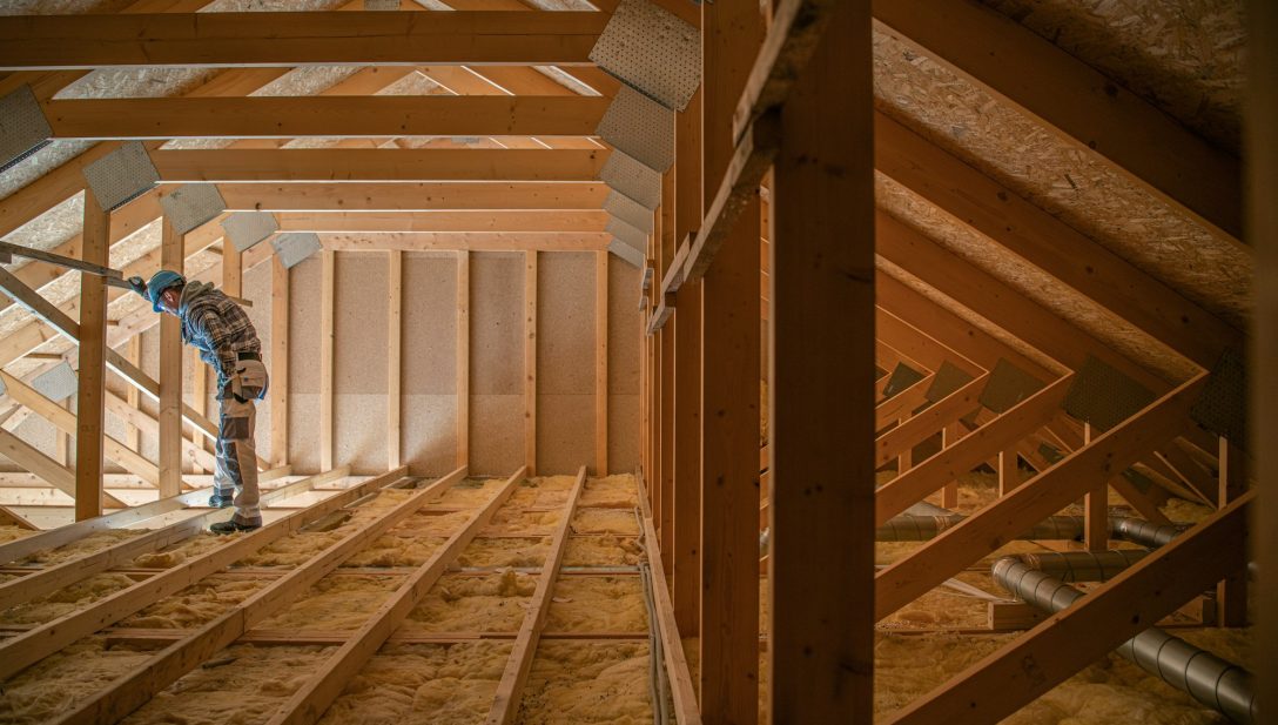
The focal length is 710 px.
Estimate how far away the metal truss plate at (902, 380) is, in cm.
576.6
